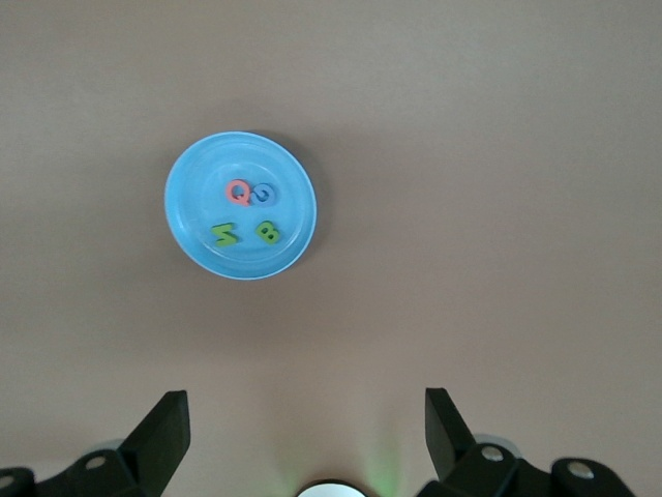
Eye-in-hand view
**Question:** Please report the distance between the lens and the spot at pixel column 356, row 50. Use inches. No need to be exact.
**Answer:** 19 inches

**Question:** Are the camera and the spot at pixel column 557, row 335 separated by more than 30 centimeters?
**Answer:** yes

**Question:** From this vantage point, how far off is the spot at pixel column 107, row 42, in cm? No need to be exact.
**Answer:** 48 centimeters

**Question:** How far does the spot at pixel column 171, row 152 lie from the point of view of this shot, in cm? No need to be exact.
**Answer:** 52 centimeters

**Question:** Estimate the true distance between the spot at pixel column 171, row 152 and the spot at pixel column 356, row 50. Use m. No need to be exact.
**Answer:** 0.27 meters

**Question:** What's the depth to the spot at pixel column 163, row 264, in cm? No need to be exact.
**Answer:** 58 centimeters

